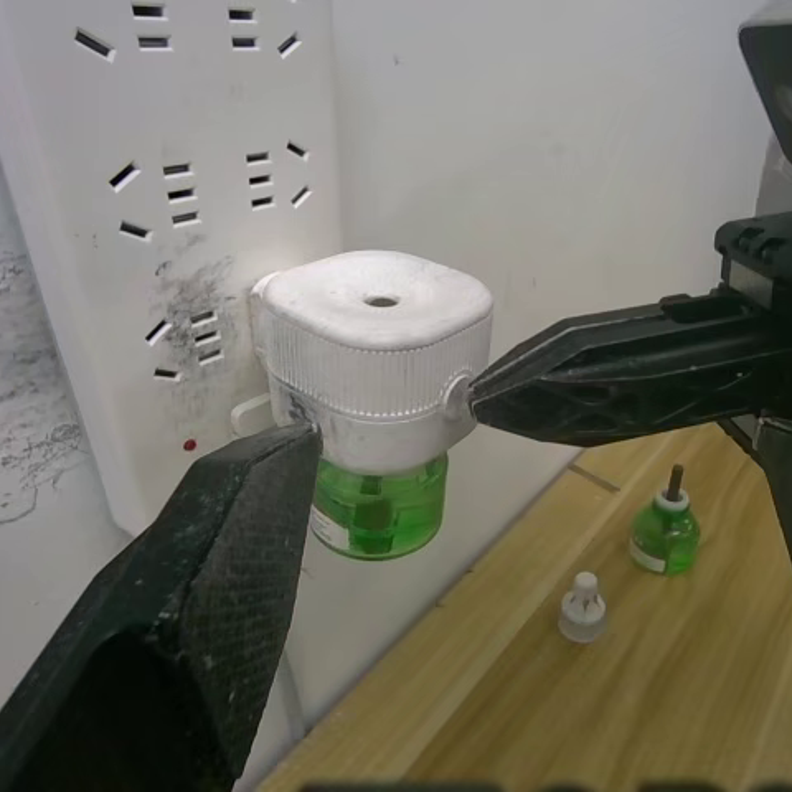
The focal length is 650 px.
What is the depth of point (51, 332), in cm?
16.3
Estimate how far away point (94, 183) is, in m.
0.154
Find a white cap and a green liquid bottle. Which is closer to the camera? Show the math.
White cap: pixel (581, 622), depth: about 37.6 cm
Green liquid bottle: pixel (373, 518), depth: about 17.7 cm
Compare the depths: 17.7 < 37.6
Closer to the camera: green liquid bottle
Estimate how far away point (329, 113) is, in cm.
19.6
